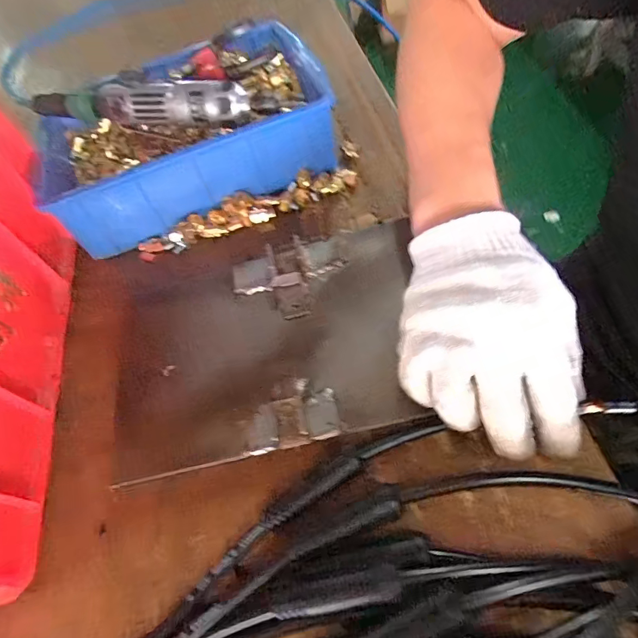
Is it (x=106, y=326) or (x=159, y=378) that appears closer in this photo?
(x=159, y=378)

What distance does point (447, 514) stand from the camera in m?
0.27

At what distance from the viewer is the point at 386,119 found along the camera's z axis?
507mm

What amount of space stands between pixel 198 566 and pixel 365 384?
0.16 metres

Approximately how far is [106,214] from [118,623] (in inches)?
12.89

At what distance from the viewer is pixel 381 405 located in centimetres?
29.1

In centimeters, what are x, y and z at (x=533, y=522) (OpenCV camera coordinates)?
(13.1, 12.4, 25.6)

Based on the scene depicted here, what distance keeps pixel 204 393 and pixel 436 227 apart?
20.9 cm

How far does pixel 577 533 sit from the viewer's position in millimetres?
248

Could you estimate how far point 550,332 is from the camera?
242 mm

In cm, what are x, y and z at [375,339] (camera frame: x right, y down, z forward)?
(4.2, 1.5, 31.7)

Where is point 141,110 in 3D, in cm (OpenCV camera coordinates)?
(-17.8, -20.9, 42.1)

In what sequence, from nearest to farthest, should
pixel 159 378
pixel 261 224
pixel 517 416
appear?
pixel 517 416 → pixel 159 378 → pixel 261 224

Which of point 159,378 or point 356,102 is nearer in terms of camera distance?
point 159,378

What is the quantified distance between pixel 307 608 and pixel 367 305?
0.20 metres

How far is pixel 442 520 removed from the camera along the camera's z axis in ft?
0.87

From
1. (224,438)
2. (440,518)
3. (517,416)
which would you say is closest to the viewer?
(517,416)

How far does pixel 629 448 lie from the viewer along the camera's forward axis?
38.6 cm

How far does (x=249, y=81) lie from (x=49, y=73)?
55.4 centimetres

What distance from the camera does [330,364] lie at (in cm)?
31.8

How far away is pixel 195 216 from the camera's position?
0.42 metres

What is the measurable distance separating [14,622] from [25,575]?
0.03 m

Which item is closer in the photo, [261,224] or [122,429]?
[122,429]
